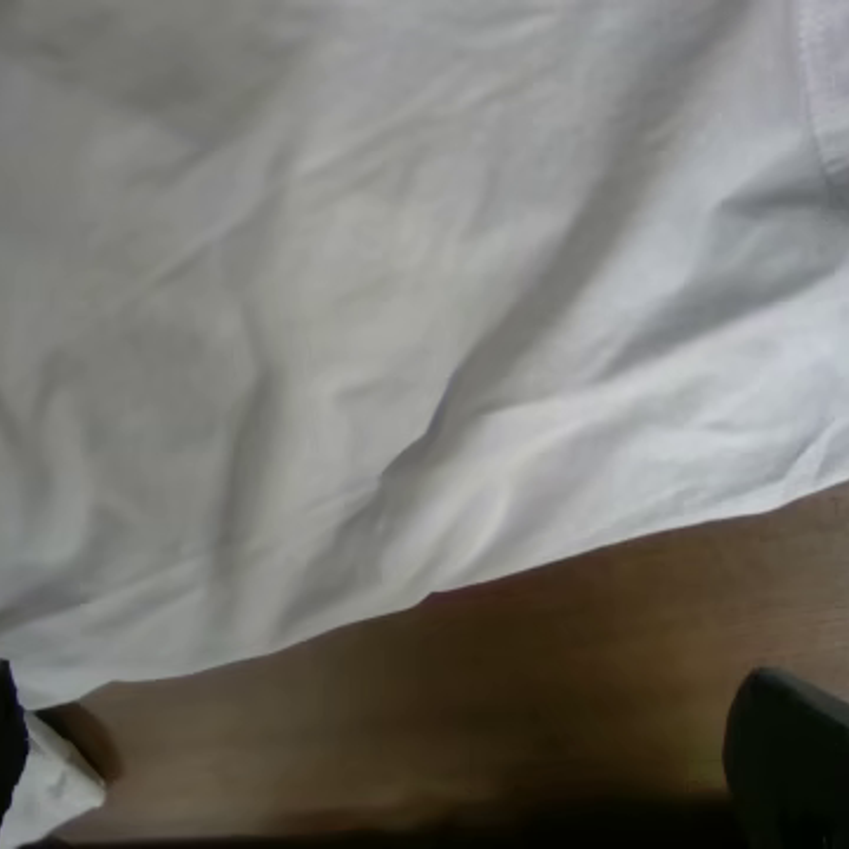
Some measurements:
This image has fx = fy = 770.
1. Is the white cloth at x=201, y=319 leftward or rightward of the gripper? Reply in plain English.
Relative to my fingers, the white cloth at x=201, y=319 is on my left.
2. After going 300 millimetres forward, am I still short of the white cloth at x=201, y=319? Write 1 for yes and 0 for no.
0
